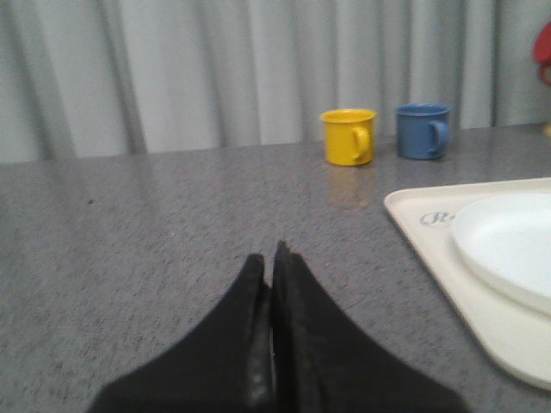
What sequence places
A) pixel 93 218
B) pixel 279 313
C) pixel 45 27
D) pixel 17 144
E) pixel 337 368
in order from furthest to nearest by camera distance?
pixel 17 144 → pixel 45 27 → pixel 93 218 → pixel 279 313 → pixel 337 368

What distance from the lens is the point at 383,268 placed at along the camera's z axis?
1.133 feet

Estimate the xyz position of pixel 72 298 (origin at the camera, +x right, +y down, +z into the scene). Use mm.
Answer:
(-164, 90, 342)

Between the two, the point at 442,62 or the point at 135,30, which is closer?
the point at 135,30

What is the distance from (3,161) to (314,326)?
830mm

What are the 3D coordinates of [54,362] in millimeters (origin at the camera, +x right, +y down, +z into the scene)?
(-144, 114, 276)

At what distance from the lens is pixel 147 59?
0.686m

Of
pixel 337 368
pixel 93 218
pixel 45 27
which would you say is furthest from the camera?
pixel 45 27

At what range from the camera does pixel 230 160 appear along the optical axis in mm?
670

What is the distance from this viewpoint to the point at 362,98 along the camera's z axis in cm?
73.4

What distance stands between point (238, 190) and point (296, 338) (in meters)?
0.469

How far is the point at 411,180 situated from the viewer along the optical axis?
0.528 m

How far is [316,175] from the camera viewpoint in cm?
57.0

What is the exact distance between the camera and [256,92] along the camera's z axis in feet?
2.362

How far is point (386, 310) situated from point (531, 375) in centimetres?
9.4

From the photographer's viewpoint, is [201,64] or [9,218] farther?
[201,64]

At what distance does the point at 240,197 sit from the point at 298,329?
44.3 centimetres

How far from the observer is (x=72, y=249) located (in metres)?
0.424

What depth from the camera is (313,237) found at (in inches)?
15.94

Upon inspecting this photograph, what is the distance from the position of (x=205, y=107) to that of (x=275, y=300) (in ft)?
2.114

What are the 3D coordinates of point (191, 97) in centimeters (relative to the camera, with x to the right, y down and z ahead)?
(-14.3, -15.2, 71.5)

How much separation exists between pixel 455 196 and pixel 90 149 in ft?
1.946

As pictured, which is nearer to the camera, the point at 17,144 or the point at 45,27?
the point at 45,27
